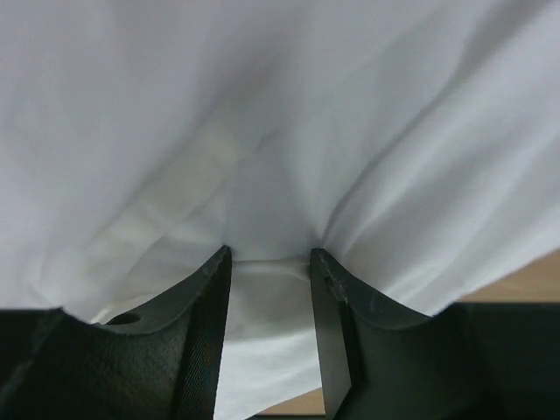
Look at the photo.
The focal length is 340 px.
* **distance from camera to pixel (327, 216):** 14 centimetres
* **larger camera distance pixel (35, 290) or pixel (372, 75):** Pixel (35, 290)
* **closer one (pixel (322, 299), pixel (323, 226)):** Pixel (322, 299)
